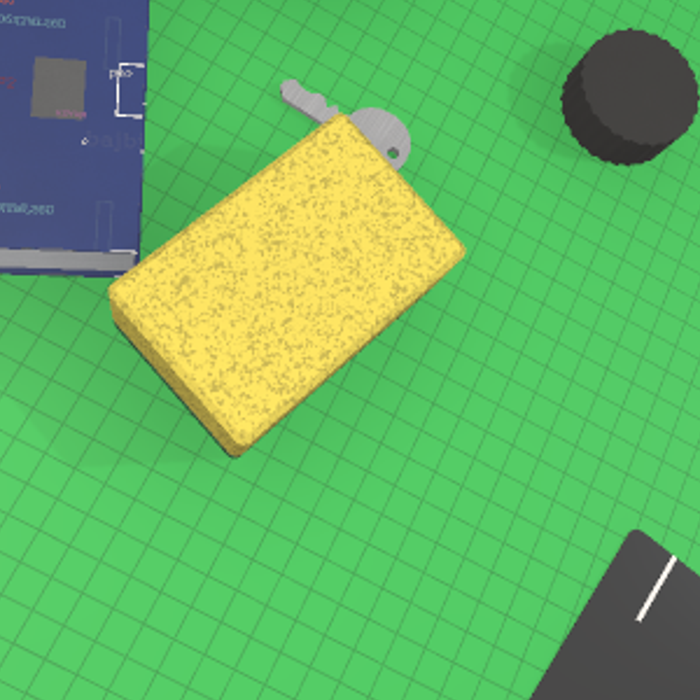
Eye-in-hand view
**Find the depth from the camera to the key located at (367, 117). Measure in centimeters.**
roughly 32.2 cm

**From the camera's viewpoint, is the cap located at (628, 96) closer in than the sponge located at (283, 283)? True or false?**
false

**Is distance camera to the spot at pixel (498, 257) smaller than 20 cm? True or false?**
false

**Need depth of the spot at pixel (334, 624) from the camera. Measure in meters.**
roughly 0.291 m

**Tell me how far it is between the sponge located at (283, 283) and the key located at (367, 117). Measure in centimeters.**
roughly 8.1 cm

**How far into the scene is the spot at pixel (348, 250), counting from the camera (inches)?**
roughly 10.9 in

